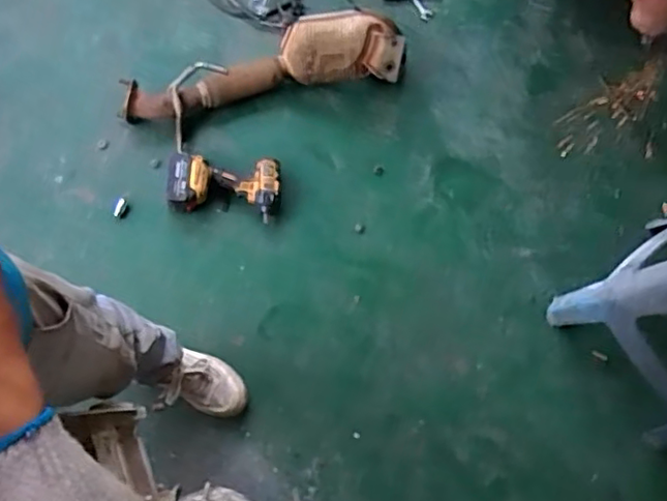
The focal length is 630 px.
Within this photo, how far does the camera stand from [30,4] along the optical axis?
67.93 inches

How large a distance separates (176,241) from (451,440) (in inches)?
28.81

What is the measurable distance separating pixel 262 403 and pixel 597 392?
0.723m

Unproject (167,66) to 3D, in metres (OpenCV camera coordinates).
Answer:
(-0.421, -0.464, 1.557)

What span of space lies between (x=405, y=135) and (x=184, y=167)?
54.4cm

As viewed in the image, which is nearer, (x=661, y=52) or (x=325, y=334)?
(x=325, y=334)

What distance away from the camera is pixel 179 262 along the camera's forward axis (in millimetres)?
1390

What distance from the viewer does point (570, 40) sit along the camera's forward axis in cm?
166.0

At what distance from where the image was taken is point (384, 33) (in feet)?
4.629

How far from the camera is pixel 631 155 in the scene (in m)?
1.600

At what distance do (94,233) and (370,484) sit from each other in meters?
0.811

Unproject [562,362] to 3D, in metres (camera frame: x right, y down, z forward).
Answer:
(0.496, 0.247, 1.450)

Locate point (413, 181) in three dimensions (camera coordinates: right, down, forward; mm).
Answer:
(183, -161, 1514)

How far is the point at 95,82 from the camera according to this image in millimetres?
1529

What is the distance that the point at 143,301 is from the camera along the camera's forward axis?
136.8 cm

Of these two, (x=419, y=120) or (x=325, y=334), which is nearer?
(x=325, y=334)

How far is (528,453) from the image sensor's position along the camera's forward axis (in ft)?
4.473

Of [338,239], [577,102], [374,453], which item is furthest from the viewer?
[577,102]

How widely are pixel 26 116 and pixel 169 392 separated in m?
0.886

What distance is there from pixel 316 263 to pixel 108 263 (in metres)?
0.475

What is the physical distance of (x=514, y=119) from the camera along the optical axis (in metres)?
1.605

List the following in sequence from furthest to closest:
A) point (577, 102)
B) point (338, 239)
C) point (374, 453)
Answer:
point (577, 102), point (338, 239), point (374, 453)

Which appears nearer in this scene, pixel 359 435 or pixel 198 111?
pixel 359 435
